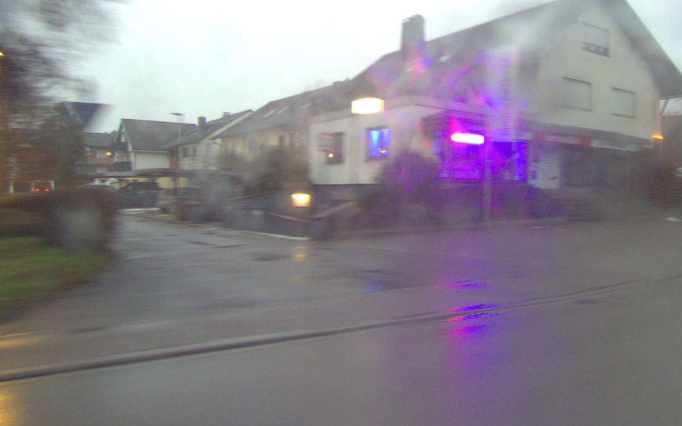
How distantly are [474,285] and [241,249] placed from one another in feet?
18.2

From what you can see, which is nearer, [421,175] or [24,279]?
[24,279]

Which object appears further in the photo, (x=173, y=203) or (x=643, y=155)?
(x=643, y=155)

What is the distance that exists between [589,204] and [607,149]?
23.3ft

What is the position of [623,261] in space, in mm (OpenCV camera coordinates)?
(5855, 955, 11464)

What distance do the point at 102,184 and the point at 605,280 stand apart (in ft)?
31.4

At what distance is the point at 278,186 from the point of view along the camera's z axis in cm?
2361

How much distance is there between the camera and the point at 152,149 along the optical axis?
7664cm

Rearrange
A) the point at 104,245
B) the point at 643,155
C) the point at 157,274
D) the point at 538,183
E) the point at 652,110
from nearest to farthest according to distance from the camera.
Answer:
the point at 157,274 < the point at 104,245 < the point at 538,183 < the point at 643,155 < the point at 652,110

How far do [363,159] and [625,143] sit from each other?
46.0 feet

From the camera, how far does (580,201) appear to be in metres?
23.5

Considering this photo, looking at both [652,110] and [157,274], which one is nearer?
[157,274]

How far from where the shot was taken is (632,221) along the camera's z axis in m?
21.2

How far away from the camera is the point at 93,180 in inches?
428

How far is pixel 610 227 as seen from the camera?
1908 centimetres

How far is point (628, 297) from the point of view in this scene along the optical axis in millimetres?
8005

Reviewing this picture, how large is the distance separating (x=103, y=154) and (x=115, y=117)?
0.77 m

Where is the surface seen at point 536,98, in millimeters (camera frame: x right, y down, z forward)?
(8912, -5043, 24690)

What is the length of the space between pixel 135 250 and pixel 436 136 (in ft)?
43.8

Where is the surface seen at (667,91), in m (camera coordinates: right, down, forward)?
(19.20, -6.89, 32.04)

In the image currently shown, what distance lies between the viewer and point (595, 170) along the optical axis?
94.8 feet

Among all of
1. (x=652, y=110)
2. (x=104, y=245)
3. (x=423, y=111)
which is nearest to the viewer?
(x=104, y=245)

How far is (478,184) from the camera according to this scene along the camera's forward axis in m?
19.9
